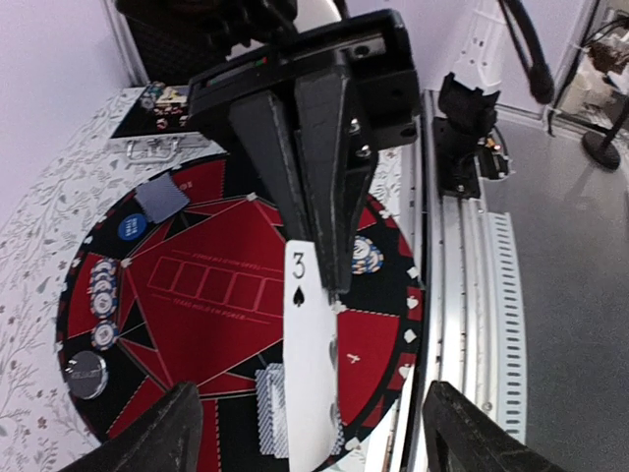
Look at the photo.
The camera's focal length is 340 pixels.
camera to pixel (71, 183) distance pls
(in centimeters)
51.6 centimetres
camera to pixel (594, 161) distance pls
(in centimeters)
53.2 centimetres
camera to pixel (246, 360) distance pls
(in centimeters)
33.7 centimetres
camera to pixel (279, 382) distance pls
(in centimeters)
29.9 centimetres
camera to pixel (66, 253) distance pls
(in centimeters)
42.4 centimetres
